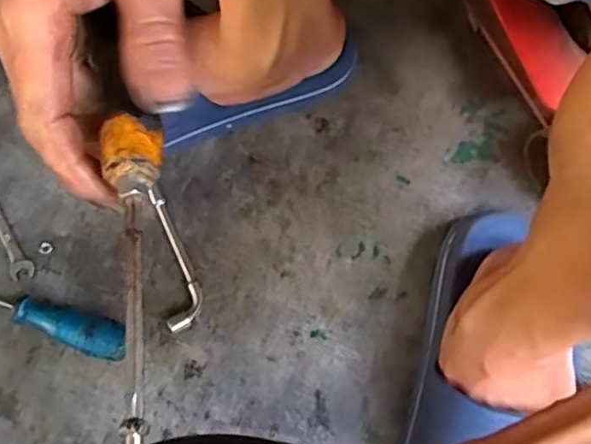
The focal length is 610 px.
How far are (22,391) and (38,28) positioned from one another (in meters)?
0.34

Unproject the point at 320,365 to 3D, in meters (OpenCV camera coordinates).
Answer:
(0.018, 0.109, 0.478)

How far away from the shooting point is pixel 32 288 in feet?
1.58

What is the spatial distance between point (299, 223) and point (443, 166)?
0.13 meters

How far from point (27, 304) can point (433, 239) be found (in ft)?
1.07

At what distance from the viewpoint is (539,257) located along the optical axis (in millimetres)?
324

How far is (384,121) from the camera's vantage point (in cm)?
54.0

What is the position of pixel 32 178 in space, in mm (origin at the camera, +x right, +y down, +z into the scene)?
(-229, -38, 512)

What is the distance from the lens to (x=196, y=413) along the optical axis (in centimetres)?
46.1

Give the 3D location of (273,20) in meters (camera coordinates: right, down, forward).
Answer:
(-0.015, -0.139, 0.420)

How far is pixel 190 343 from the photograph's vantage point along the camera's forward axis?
477mm

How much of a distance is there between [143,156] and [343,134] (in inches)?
13.09

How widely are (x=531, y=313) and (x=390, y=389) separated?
0.16 m

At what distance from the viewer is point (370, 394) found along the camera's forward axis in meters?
0.47

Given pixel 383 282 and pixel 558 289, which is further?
pixel 383 282

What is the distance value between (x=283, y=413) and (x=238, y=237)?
14.0 centimetres

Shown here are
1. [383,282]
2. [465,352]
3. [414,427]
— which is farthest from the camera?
[383,282]

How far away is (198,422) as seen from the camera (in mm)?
459

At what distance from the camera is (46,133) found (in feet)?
0.72

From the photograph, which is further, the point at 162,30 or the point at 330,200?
the point at 330,200

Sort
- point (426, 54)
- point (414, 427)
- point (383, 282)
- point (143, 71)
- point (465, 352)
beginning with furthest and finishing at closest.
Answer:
point (426, 54) > point (383, 282) > point (414, 427) > point (465, 352) > point (143, 71)

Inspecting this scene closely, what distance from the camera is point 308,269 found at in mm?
500

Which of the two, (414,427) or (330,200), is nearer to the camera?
(414,427)
